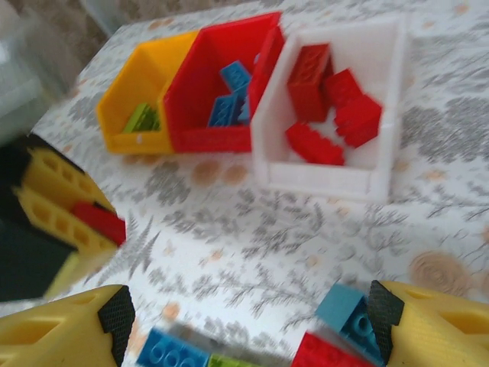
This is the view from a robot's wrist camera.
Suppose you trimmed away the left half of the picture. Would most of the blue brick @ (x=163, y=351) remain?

No

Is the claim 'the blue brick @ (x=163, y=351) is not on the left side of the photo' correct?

No

